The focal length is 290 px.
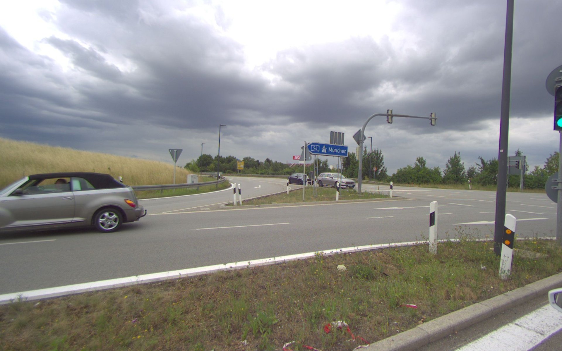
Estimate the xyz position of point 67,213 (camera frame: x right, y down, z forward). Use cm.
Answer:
(-522, 83, 697)

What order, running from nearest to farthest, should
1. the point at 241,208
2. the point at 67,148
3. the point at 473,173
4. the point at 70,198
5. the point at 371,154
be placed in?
the point at 70,198
the point at 241,208
the point at 67,148
the point at 473,173
the point at 371,154

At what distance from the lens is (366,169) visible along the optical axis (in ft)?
174

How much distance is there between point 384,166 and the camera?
50321 millimetres

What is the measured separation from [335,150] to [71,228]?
15596 mm

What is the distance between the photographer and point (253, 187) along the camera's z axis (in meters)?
25.2

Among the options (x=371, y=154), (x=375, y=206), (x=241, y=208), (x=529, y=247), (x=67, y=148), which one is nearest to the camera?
(x=529, y=247)

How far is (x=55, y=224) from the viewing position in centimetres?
687

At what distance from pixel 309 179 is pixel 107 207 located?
2744cm

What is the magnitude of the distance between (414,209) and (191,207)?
31.5ft

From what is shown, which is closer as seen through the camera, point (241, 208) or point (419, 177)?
point (241, 208)

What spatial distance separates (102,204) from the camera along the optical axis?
730cm

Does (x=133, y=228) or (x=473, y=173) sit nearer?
(x=133, y=228)

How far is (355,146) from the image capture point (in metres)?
21.2

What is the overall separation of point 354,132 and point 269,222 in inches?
522

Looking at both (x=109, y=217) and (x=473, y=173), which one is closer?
(x=109, y=217)

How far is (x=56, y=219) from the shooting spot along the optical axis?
684cm

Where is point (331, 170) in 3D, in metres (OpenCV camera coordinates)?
(10.16, -1.34, 60.96)

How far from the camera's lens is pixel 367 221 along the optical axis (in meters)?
9.13

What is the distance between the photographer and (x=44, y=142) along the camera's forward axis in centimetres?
3637

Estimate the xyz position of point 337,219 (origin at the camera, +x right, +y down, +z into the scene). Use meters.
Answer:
(1.84, 1.34, 9.70)

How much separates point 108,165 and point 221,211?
52.5 feet

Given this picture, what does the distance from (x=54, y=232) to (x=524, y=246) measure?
10646 millimetres
